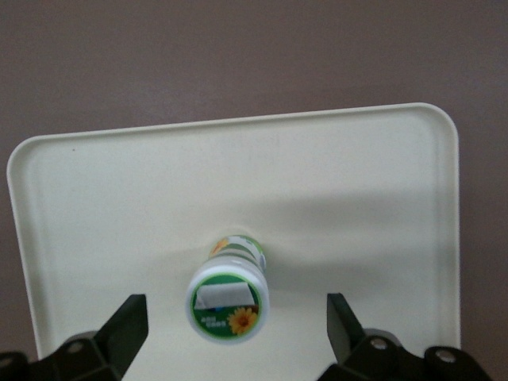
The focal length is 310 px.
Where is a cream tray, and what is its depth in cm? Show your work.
Location: (356, 198)
Edges: (24, 271), (459, 233)
Span in the image = √((459 - 24)² + (271 - 233)²) = 437 px
True span ≈ 39.2 cm
Depth = focal length × true span / span in the image = 310 × 39.2 / 437 = 27.8 cm
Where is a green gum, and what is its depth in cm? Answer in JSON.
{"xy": [228, 296], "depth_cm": 19.0}
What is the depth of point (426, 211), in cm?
27.1
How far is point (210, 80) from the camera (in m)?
0.265
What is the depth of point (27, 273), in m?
0.277
